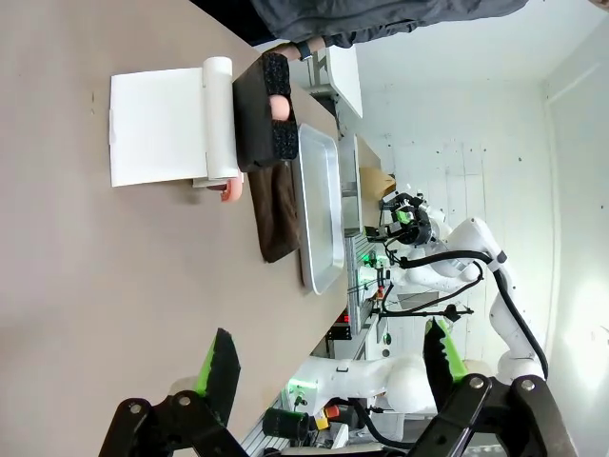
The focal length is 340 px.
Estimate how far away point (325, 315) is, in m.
0.86
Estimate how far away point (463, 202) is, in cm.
383.5
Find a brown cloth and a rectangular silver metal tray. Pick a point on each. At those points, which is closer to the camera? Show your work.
Brown cloth: pixel (271, 186), depth ≈ 55.6 cm
Rectangular silver metal tray: pixel (316, 166), depth ≈ 83.0 cm
Comparison: 55.6 < 83.0
Closer to the camera: brown cloth
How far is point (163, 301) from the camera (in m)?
0.32
